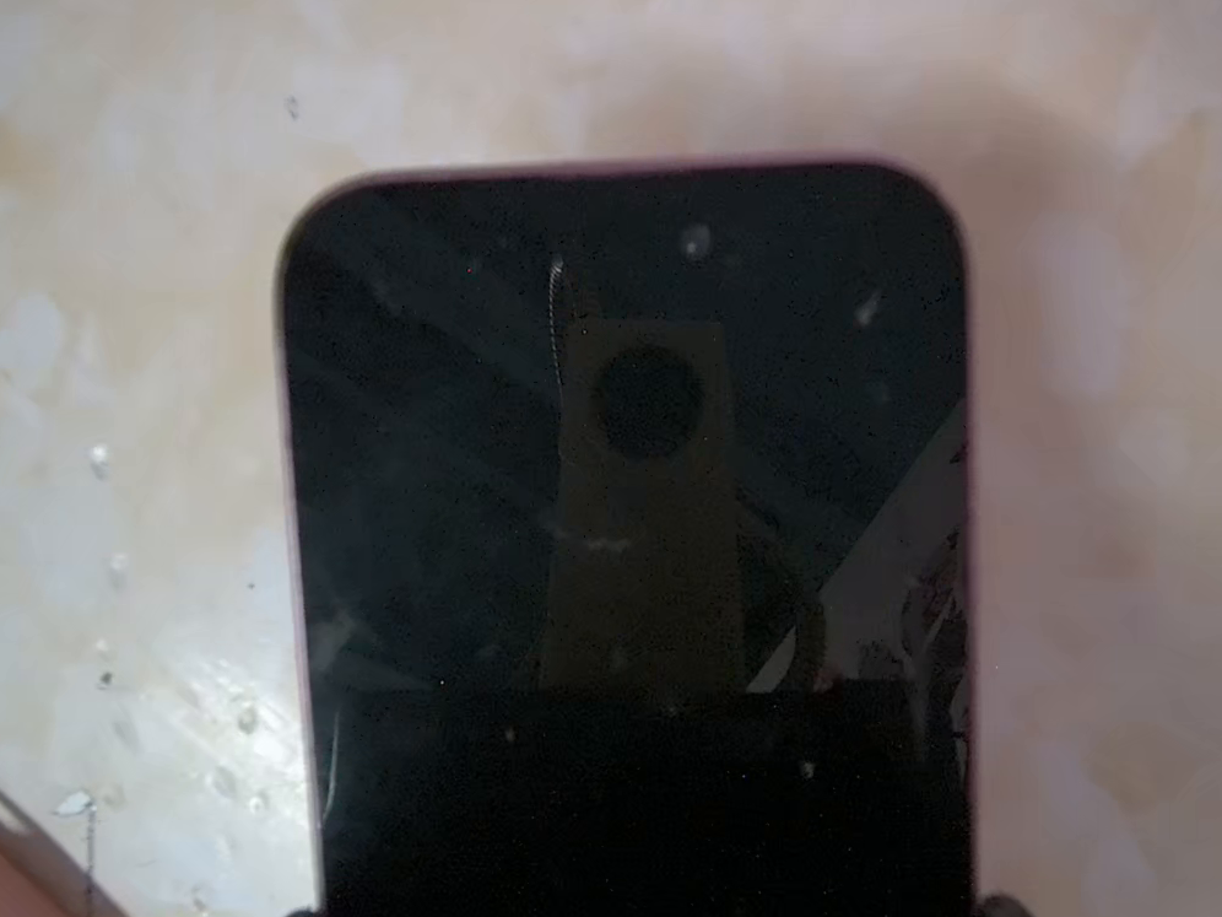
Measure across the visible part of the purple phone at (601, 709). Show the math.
Physical span ≈ 6.8 cm
Edge pixels: (312, 718), (968, 698)
Span in pixels = sqrt((968 - 312)^2 + (718 - 698)^2) = 656 px
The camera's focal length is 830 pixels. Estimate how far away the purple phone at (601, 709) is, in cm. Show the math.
Depth = focal length * physical span / span in pixels = 830 * 6.8 / 656 = 8.6 cm
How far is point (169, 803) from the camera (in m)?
0.142
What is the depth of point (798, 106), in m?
0.128
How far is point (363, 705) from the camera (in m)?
0.085
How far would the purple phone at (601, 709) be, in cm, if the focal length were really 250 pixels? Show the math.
Depth = focal length * physical span / span in pixels = 250 * 6.8 / 656 = 2.6 cm
